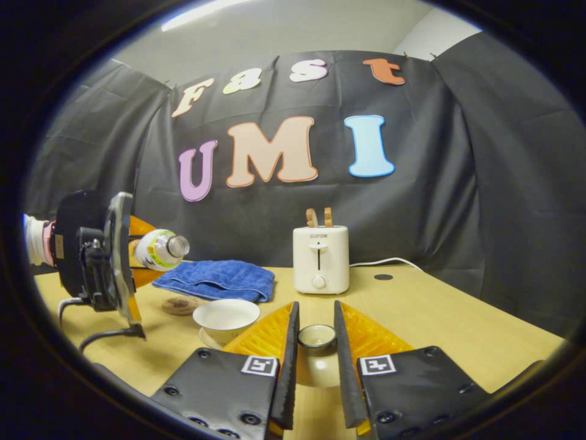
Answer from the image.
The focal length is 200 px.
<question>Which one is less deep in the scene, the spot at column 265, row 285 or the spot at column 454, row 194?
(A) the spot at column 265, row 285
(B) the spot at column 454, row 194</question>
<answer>(A)</answer>
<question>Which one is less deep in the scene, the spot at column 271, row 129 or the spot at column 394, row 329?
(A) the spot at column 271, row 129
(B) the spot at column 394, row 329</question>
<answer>(B)</answer>
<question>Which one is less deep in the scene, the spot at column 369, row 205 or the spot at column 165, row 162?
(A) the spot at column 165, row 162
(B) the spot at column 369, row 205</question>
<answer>(B)</answer>
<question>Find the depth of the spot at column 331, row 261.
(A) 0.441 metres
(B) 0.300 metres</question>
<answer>(A)</answer>
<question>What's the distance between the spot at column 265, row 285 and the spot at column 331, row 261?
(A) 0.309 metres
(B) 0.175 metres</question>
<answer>(B)</answer>
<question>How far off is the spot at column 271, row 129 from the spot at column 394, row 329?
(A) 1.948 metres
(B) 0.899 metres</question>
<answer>(B)</answer>
